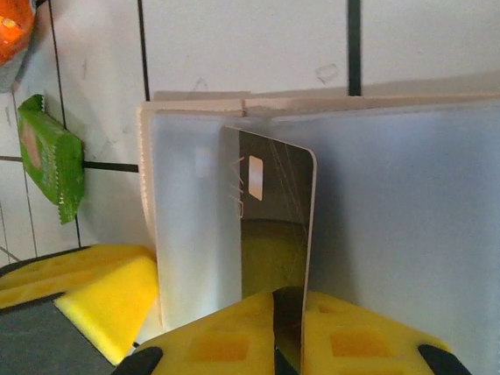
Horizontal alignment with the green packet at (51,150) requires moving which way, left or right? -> Left
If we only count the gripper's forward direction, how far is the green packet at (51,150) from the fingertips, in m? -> 0.110 m
